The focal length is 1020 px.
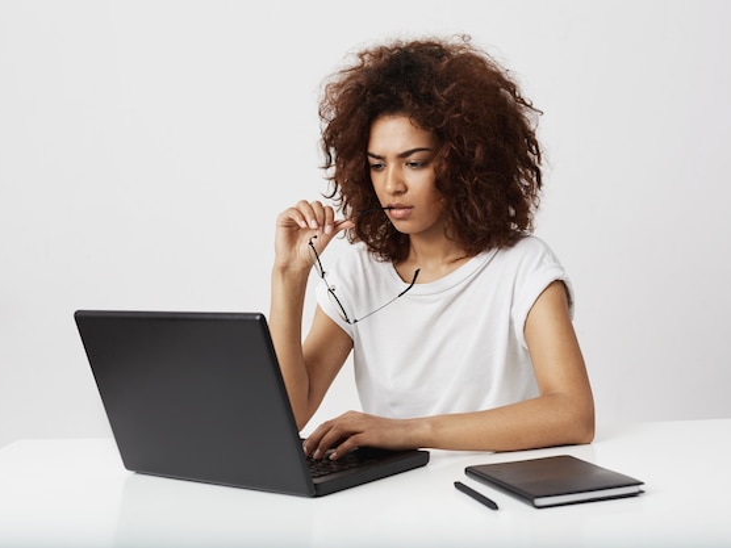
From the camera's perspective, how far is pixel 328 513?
4.08 feet

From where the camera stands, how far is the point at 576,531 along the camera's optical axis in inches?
44.5

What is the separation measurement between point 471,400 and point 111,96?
1.79 meters

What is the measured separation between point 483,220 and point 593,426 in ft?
1.91

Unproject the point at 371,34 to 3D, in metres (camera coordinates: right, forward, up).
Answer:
(0.02, 3.26, 0.76)

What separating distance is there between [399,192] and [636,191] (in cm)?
142

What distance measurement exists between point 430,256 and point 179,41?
151 centimetres

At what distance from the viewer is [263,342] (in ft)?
4.08

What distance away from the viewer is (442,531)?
1.16 meters

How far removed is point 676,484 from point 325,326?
1.03 metres

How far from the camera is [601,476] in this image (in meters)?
1.30

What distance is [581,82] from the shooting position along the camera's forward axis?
3218 mm

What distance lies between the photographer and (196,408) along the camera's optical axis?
1365mm

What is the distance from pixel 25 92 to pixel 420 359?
1846mm

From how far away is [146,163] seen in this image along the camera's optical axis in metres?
3.32

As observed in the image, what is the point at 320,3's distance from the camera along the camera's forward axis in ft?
10.8

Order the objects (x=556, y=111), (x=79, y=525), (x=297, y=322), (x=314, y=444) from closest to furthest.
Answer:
(x=79, y=525)
(x=314, y=444)
(x=297, y=322)
(x=556, y=111)

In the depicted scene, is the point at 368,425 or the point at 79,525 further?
the point at 368,425

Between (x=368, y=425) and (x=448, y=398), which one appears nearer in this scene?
(x=368, y=425)

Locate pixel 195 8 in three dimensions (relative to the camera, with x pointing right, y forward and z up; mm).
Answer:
(-553, 3327, 863)

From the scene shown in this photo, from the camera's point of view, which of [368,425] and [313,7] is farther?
[313,7]

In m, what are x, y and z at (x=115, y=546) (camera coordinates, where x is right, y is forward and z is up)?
(-0.29, 1.17, -0.31)

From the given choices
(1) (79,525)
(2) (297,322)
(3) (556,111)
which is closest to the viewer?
(1) (79,525)
